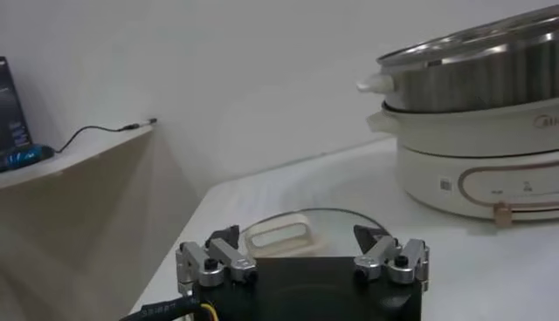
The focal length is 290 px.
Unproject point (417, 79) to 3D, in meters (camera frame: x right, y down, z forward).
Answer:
(0.161, -0.099, 0.340)

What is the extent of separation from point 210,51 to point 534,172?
0.653 meters

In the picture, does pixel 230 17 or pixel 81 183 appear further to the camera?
pixel 81 183

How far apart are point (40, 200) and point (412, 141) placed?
0.992 metres

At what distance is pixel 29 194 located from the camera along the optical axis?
820mm

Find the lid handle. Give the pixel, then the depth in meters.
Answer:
[279,235], 0.373 meters

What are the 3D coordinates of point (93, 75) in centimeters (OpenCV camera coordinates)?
(-47.6, -22.1, 71.5)

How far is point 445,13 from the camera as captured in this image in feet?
2.136

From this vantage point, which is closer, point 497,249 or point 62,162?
point 497,249

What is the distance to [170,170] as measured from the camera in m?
0.791

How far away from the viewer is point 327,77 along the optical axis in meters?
0.703

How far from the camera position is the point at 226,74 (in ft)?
2.319

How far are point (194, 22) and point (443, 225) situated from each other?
0.659 meters

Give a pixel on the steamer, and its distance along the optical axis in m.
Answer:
(489,79), 0.286 m

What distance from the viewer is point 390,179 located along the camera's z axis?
536 mm

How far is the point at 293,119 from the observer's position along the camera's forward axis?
740 millimetres

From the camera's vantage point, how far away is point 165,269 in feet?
1.492

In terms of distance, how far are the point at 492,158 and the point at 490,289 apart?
5.39 inches

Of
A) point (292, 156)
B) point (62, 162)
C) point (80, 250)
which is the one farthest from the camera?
point (80, 250)
